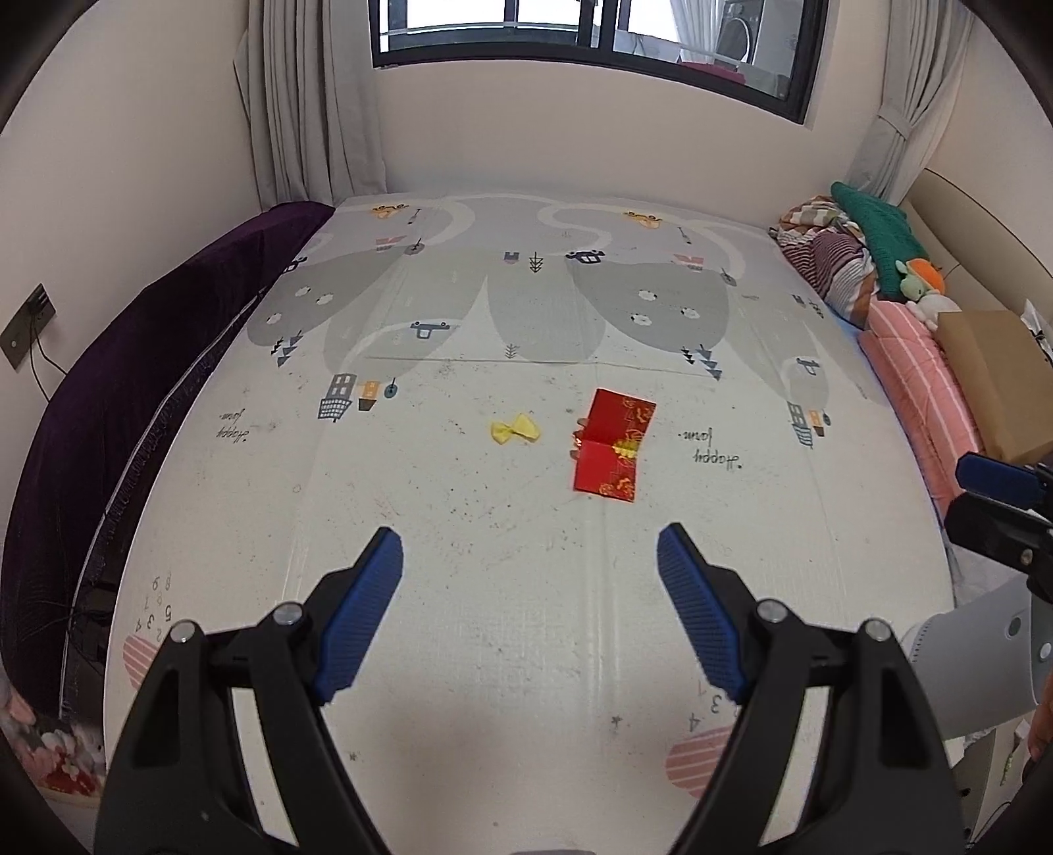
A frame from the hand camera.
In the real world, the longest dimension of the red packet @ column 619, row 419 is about 14 cm.
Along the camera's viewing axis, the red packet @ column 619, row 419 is 55 cm out.
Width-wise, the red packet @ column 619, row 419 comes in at 9 cm.
